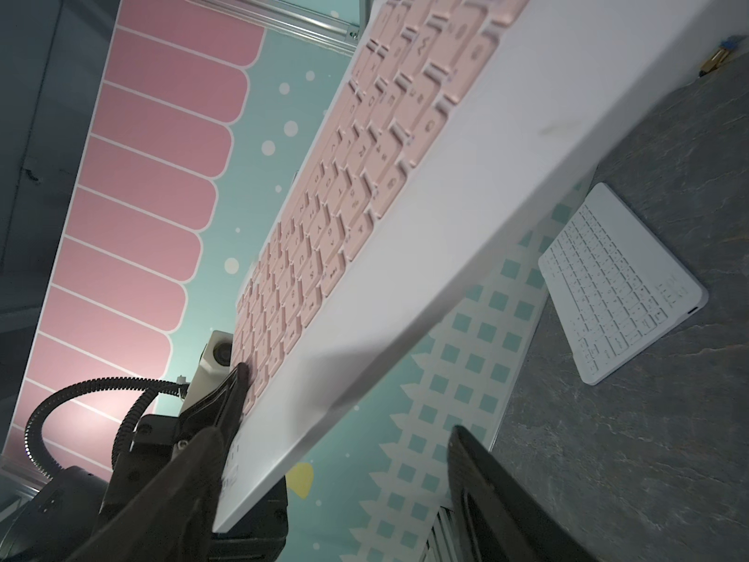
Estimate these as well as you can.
Query: What move do the gripper fingers need, in their own frame, to reach the pink-keyed keypad at (424, 53), in inches?
Result: To land the fingertips on the pink-keyed keypad at (424, 53), translate the gripper 1.1 inches right, 4.0 inches up and 2.2 inches forward.
